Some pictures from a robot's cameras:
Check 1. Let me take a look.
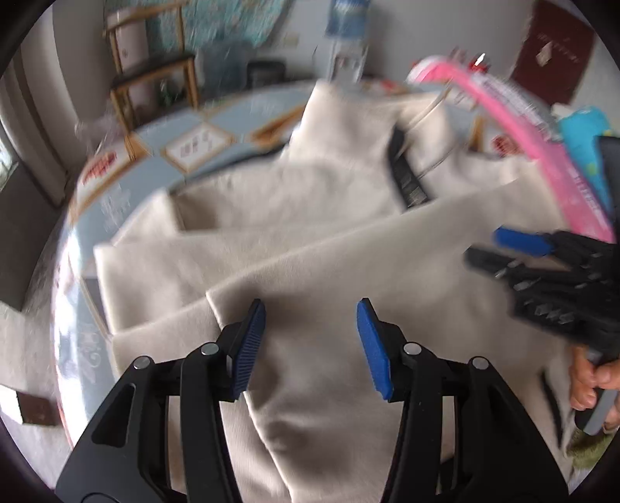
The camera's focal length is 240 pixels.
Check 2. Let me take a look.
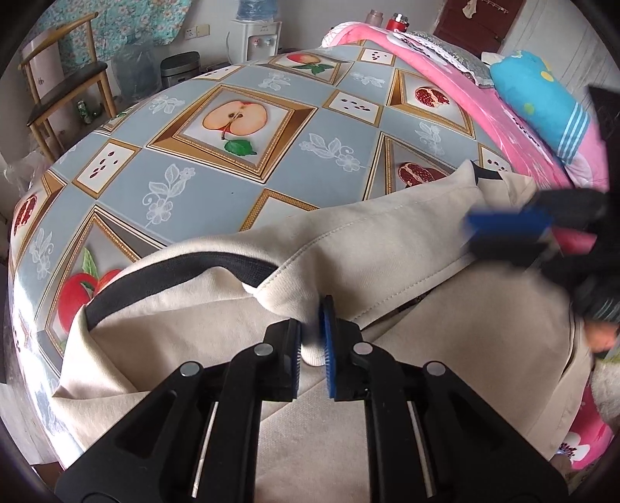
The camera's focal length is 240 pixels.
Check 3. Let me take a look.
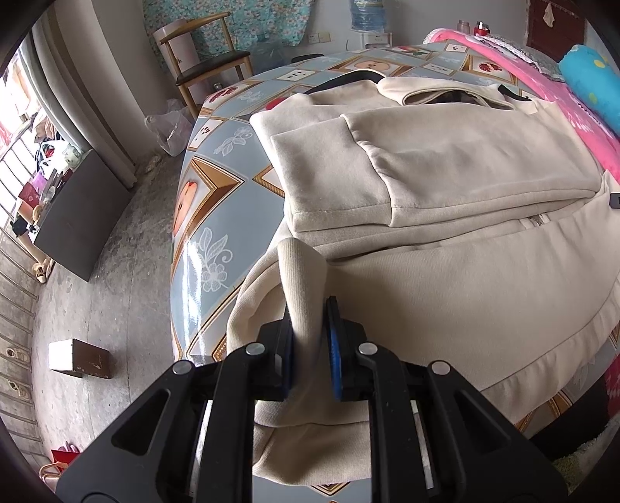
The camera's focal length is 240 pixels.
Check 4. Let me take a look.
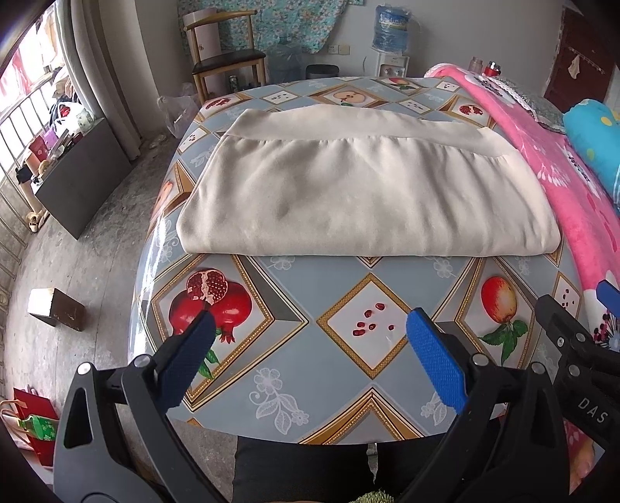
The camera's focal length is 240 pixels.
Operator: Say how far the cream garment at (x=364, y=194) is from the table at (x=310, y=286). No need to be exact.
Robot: 0.11 m
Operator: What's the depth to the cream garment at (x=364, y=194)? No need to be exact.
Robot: 0.23 m
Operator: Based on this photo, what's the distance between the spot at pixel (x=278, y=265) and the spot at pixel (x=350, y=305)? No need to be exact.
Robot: 0.07 m
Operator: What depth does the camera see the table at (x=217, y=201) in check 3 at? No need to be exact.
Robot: 0.20 m
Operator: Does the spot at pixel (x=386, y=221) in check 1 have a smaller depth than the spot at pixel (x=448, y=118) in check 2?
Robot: yep
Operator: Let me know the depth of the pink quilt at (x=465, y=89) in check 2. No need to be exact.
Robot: 0.34 m
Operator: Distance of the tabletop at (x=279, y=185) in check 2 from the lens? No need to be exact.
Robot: 0.18 m
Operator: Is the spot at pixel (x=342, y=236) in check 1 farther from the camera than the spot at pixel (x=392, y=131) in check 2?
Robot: nope
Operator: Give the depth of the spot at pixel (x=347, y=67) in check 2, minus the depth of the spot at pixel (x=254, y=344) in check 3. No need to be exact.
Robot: 0.24 m
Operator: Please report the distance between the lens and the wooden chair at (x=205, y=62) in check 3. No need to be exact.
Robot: 0.99 m
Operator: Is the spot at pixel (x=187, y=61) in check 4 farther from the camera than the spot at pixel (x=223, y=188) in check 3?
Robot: yep
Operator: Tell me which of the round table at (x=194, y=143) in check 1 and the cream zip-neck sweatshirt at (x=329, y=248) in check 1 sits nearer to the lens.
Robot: the cream zip-neck sweatshirt
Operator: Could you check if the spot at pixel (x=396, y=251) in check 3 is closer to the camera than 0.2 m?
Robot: yep
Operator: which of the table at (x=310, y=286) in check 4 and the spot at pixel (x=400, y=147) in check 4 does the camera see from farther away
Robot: the spot at pixel (x=400, y=147) in check 4
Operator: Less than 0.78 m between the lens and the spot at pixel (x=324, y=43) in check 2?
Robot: yep
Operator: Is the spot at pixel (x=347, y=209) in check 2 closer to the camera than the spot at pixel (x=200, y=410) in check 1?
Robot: nope
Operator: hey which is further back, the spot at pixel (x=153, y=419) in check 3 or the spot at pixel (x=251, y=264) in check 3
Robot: the spot at pixel (x=251, y=264) in check 3
